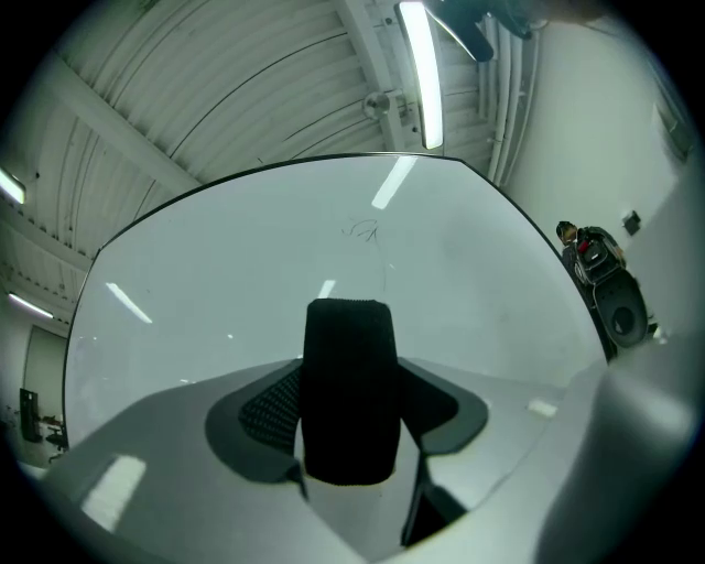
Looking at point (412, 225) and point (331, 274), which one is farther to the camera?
point (412, 225)

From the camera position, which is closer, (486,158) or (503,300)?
(503,300)

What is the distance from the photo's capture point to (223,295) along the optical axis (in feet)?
0.415

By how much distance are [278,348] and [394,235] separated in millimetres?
150

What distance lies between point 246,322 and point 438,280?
170 mm

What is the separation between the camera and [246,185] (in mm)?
211

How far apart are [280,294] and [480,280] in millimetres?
193

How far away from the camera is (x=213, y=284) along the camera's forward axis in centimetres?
13.1

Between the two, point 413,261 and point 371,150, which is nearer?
point 413,261

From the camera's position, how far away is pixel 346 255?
0.152 meters

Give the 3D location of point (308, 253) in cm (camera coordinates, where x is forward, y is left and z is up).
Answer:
(15.1, 3.9, 2.6)

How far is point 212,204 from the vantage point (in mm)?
191

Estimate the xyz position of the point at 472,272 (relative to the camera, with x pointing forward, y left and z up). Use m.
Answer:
(0.151, -0.125, 0.009)

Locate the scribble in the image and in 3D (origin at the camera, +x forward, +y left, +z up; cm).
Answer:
[365,230], at (16.9, -1.4, 5.3)

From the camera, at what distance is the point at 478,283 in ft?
0.474

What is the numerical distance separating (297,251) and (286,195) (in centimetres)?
10.2

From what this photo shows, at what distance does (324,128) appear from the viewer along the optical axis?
0.885m

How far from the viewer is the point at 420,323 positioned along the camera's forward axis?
0.405 ft
